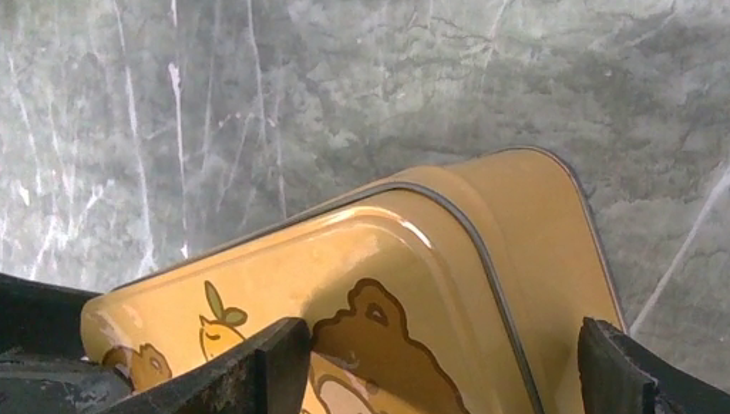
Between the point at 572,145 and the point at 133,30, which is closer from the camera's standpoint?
the point at 572,145

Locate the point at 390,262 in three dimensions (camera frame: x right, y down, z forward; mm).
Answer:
(6, 11, 128)

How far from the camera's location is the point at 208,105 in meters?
0.282

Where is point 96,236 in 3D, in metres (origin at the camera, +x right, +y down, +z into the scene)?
(-0.153, 0.018, 0.386)

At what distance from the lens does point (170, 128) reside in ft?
1.007

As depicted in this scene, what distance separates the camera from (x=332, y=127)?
232 mm

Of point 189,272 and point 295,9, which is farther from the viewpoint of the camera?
point 295,9

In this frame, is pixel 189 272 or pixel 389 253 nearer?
pixel 389 253

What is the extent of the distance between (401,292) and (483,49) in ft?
0.290

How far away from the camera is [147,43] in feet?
0.997

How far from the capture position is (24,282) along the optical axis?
25.9cm

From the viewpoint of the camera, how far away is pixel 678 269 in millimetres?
152

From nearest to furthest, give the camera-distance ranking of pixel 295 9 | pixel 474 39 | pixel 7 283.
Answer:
pixel 474 39
pixel 295 9
pixel 7 283

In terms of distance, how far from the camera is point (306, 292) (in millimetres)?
148

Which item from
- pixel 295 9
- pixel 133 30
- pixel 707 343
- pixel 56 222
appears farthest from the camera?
pixel 56 222

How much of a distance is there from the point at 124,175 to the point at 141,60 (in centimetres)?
6.6

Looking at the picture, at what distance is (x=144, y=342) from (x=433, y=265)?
133 millimetres

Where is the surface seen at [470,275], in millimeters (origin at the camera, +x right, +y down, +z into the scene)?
(21, 14, 123)

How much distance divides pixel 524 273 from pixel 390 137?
0.091m

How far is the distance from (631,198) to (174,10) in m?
0.212

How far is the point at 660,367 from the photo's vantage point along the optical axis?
3.92 inches

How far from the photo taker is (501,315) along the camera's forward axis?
125 millimetres

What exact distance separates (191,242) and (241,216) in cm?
4.7
